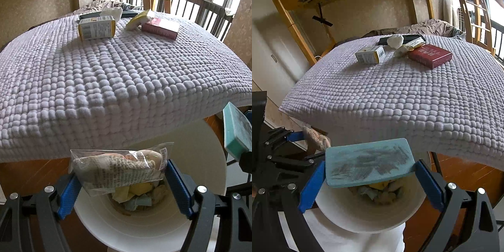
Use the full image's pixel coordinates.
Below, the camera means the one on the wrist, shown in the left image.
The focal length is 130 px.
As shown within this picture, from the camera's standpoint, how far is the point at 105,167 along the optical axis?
8.0 centimetres

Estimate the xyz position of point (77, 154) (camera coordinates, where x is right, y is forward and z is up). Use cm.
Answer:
(-3.3, 8.6, -2.0)

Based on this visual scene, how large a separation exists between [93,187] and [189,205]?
0.07m

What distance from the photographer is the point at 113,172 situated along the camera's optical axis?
81 millimetres

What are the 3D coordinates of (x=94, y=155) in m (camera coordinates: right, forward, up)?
(-0.021, 0.087, -0.020)

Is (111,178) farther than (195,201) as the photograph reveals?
Yes

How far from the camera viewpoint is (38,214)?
4.4cm

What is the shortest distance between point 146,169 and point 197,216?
0.05 meters

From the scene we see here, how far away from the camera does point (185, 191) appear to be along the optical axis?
2.62 inches

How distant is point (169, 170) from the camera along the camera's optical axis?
9.2cm

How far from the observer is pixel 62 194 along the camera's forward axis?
0.210ft

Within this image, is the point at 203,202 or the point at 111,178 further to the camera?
the point at 111,178

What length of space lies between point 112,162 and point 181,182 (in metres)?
0.05

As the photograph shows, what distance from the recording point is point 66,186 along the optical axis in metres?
0.07

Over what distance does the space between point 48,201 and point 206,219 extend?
0.269 ft

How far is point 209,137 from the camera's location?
0.675 feet

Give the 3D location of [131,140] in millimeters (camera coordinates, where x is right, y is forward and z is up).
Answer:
(6, 152, -17)

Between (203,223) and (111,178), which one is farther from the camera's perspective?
(111,178)

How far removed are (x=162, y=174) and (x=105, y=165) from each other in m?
0.04

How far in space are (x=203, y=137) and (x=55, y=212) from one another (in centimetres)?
24.2

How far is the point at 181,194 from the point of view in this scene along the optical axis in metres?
0.07
